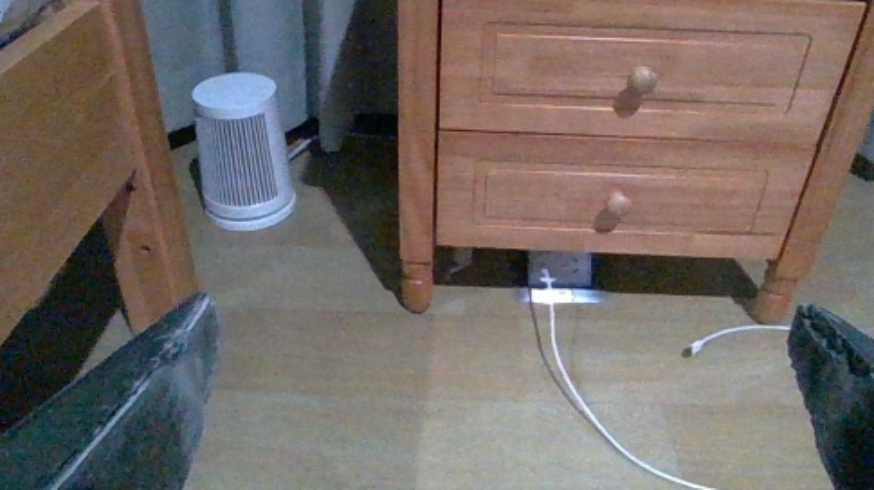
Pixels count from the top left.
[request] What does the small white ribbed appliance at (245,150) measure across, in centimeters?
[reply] Best guess: 11.7 cm.
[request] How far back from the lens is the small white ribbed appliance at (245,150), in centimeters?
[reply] 96.7 cm from the camera.
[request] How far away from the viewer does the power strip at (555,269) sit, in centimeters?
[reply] The power strip at (555,269) sits about 90.3 cm away.
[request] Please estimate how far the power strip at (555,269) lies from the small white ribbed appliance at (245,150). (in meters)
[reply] Straight line: 0.438 m.
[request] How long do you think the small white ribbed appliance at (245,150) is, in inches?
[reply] Roughly 8.7 in.
